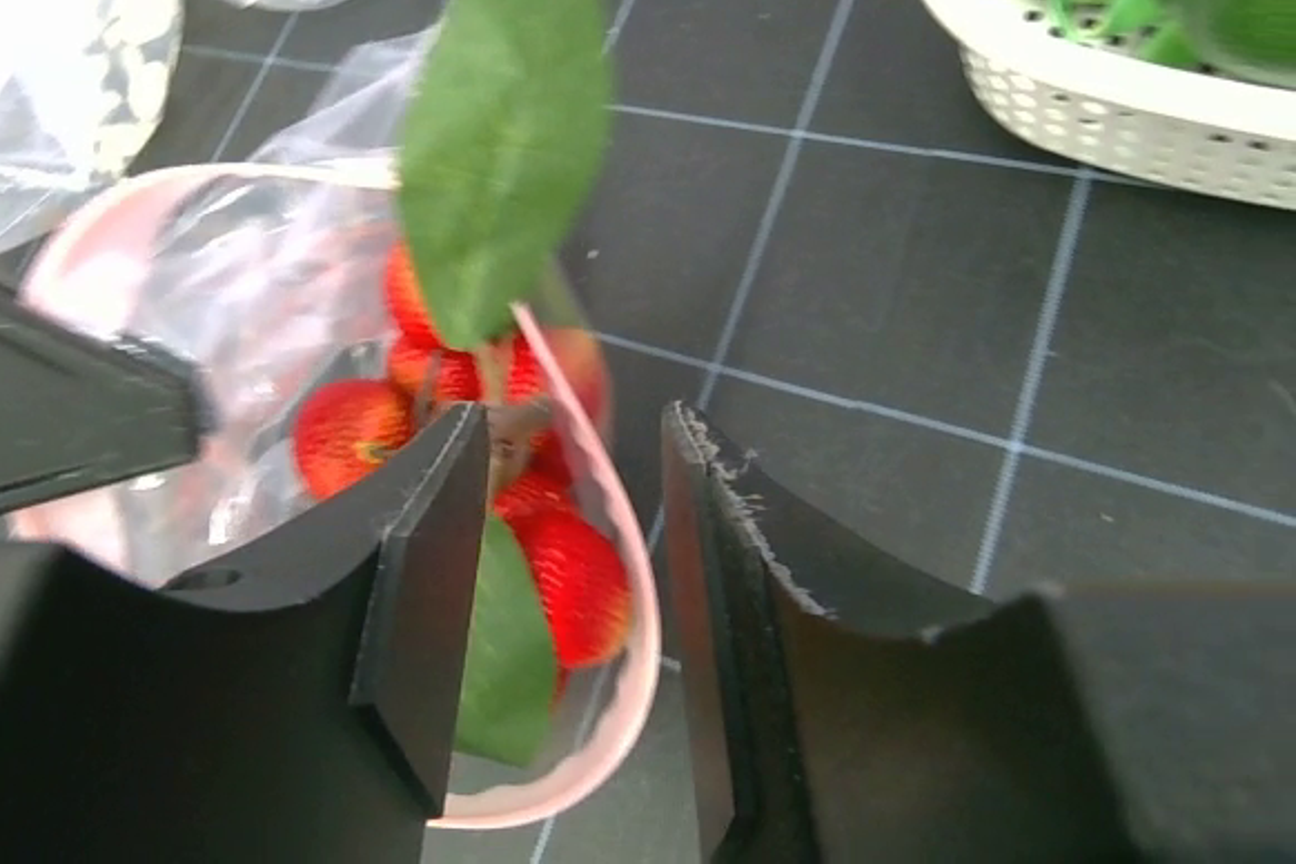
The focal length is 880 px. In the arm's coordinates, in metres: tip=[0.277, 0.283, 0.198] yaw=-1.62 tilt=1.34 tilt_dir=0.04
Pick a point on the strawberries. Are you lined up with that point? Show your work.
Strawberries: pixel (551, 566)
Spot straight below the gripper: (763, 594)
Error right in the image ≈ -0.026 m
Error up in the image ≈ -0.011 m (as if seen from straight overhead; perspective puts the point's pixel above the landing spot)
Image right, in the arm's axes = (cos(yaw), sin(yaw)) = (cos(-1.62), sin(-1.62)) = (-0.049, -0.999)
Image up, in the arm's axes = (-sin(yaw), cos(yaw)) = (0.999, -0.049)
Move = error right × image right + error up × image up = -0.026 × (-0.049, -0.999) + (-0.011) × (0.999, -0.049) = (-0.010, 0.027) m
New position = tip + move = (0.277, 0.283) + (-0.010, 0.027) = (0.267, 0.310) m
Length of the move = √((-0.010)² + 0.027²) = 0.029 m
Lined up (within 0.02 m)? 0.029 ≥ 0.02, so no
